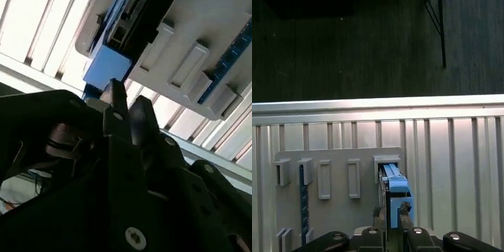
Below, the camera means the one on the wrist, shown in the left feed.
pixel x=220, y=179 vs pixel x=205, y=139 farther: Pixel x=205, y=139.
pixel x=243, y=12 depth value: 30.2 centimeters.
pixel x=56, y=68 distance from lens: 33.1 centimeters.
